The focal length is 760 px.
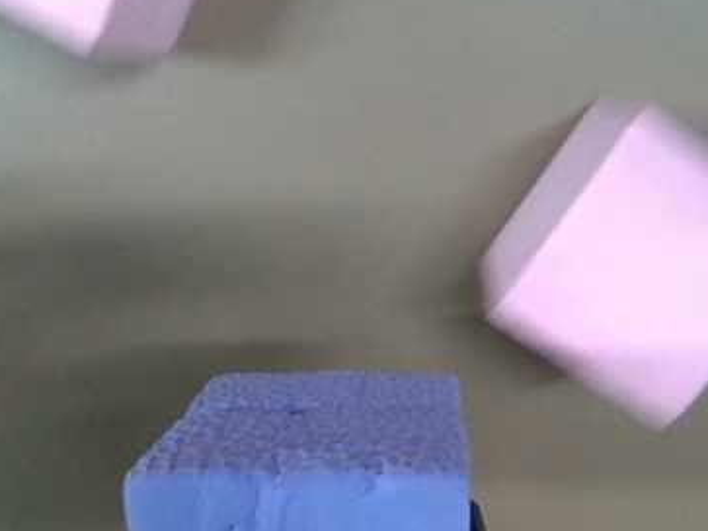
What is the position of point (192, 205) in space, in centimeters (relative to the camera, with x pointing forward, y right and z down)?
(26.4, -5.6, -2.1)

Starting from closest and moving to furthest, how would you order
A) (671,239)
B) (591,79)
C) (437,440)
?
(437,440)
(671,239)
(591,79)

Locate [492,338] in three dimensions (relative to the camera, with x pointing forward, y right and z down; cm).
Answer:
(26.1, 4.8, 2.5)

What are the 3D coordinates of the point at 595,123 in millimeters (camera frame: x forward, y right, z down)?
(224, 72, -42)

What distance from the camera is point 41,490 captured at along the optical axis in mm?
302

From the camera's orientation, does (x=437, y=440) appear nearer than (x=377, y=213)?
Yes

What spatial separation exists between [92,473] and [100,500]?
12 mm

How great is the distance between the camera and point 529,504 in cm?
27.6

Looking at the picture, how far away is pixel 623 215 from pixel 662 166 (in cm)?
1.5

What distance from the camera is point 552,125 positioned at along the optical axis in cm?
24.1

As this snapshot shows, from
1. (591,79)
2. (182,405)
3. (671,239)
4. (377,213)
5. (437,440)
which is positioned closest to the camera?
(437,440)

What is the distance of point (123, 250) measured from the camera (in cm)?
27.2

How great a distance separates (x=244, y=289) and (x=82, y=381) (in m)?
0.075

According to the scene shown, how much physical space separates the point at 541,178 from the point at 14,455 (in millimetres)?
227

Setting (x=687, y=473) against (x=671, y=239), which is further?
(x=687, y=473)

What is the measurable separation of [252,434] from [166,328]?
0.154 m

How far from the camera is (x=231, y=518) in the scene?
0.382 feet

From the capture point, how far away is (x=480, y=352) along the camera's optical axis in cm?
26.3

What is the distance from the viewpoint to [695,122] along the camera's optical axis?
0.235 metres

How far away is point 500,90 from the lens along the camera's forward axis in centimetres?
24.1

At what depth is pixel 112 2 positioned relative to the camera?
0.631ft

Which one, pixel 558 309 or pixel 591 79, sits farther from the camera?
pixel 591 79

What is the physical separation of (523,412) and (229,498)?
0.171 m
